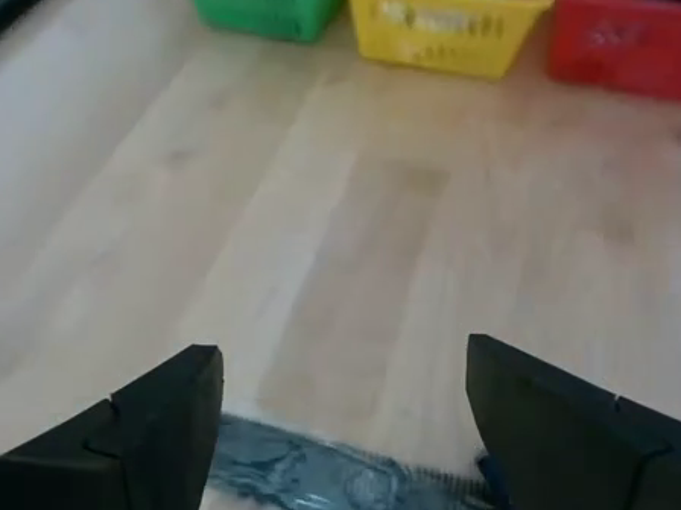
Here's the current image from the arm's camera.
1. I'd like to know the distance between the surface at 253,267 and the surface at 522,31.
~18.5 cm.
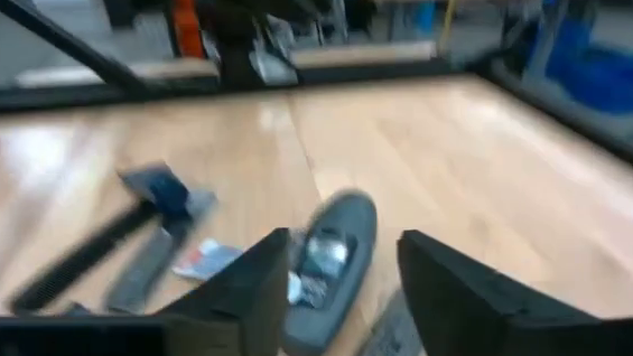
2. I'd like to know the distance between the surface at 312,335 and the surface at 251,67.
~41.0 cm.
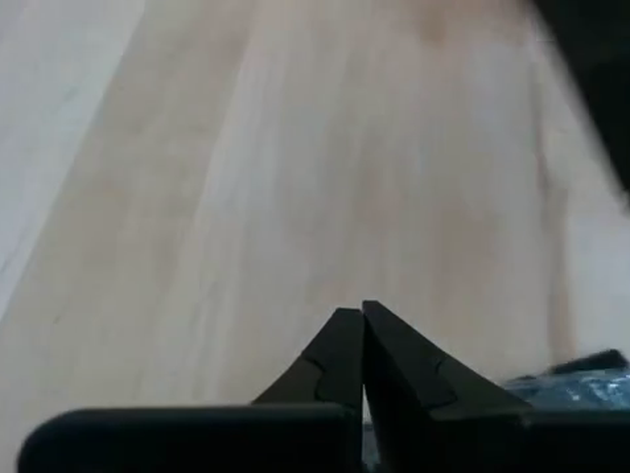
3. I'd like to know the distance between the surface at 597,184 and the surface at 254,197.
~14.8 cm.
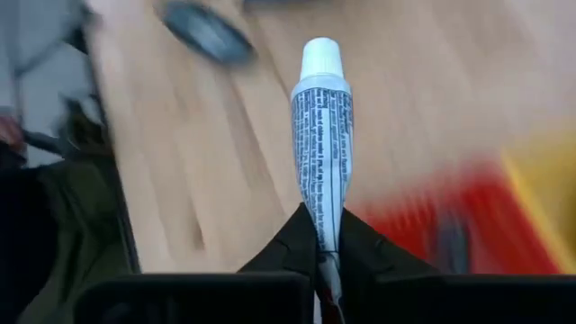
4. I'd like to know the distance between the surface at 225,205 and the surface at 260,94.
~12.5 cm.
